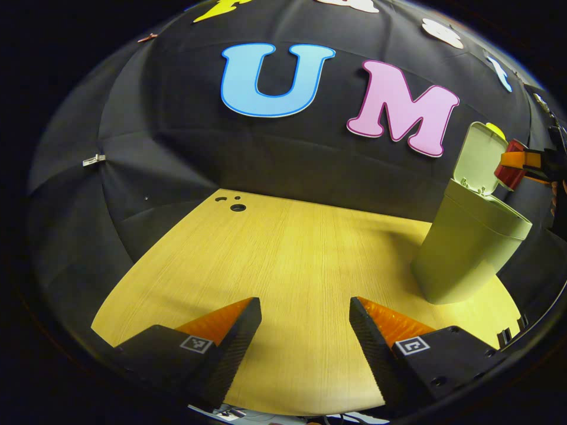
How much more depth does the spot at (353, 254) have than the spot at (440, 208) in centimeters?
13.3 centimeters
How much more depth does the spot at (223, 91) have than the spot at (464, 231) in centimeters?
20.5 centimeters
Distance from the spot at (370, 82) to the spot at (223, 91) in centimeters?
42.6 centimeters
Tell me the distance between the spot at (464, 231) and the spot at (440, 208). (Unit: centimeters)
11.5 centimeters
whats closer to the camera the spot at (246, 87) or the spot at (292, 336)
the spot at (292, 336)
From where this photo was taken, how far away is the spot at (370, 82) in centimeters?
37.2 centimeters
